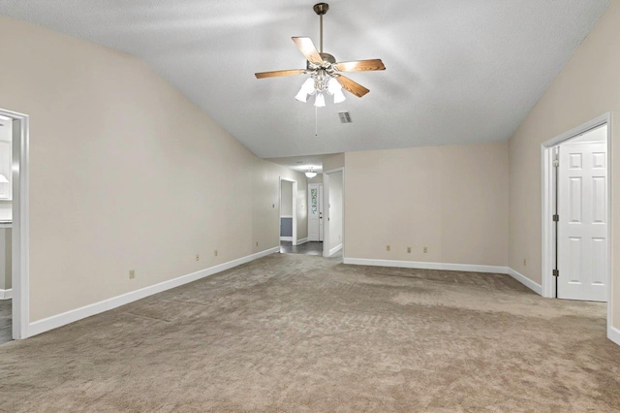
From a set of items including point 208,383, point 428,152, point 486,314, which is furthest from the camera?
point 428,152

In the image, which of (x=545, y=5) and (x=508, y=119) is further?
(x=508, y=119)

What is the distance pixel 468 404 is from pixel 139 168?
4328mm

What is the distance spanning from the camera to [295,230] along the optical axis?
33.8ft

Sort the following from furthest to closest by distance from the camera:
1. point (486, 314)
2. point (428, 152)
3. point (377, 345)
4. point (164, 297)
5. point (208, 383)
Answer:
point (428, 152) → point (164, 297) → point (486, 314) → point (377, 345) → point (208, 383)

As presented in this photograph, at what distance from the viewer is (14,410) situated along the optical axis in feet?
6.23

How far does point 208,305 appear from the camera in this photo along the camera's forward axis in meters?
3.94

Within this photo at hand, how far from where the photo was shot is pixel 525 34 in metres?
3.37

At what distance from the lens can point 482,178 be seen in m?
5.96

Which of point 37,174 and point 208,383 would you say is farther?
point 37,174

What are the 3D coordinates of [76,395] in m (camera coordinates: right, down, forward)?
(-1.53, 1.23, 2.06)

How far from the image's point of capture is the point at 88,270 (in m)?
3.57

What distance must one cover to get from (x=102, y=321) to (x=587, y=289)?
5892 millimetres

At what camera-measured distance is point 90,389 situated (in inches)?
83.8

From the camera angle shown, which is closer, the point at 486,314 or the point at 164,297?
the point at 486,314

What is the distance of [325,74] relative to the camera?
3006mm

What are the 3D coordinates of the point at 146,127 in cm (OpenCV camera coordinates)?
(-223, -108, 433)

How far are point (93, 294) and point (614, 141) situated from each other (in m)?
5.52

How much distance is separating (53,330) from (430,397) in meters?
3.53

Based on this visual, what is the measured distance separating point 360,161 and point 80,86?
4.88m

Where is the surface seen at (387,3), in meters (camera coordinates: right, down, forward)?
(0.75, -1.94, 3.03)

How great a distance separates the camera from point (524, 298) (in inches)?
168

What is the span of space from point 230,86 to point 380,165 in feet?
11.1
